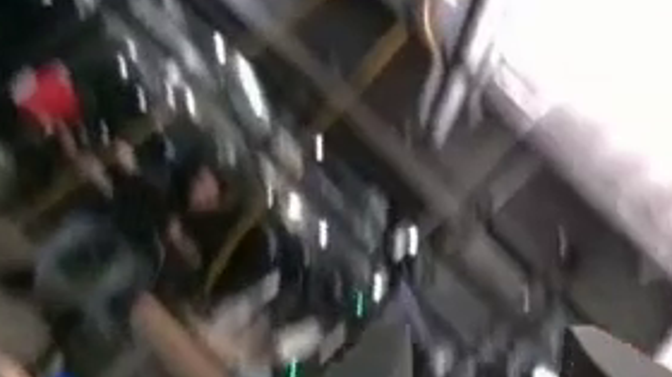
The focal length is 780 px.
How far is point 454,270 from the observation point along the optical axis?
4.20 m

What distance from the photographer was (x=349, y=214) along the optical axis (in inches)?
168.91

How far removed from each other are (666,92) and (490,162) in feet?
3.75

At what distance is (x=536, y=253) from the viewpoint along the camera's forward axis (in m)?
4.22

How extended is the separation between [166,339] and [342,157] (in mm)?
2435

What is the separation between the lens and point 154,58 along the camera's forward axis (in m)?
4.58

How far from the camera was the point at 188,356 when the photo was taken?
206.3 centimetres

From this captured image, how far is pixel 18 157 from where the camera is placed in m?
4.40

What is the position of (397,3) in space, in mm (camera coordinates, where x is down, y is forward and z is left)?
(-1097, 4682, -378)

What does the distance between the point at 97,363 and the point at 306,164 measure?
2023 millimetres

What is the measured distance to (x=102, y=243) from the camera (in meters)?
4.28

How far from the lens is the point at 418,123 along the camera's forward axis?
4439mm

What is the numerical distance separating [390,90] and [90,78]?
167.2cm

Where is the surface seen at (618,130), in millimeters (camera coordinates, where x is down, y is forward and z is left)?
(-305, 3986, -1492)

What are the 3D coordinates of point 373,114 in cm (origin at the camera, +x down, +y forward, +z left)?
(-41.9, 446.4, -22.4)

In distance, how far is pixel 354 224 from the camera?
4.28 m

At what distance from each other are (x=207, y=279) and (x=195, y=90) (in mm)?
1090

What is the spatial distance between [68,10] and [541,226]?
9.641 feet
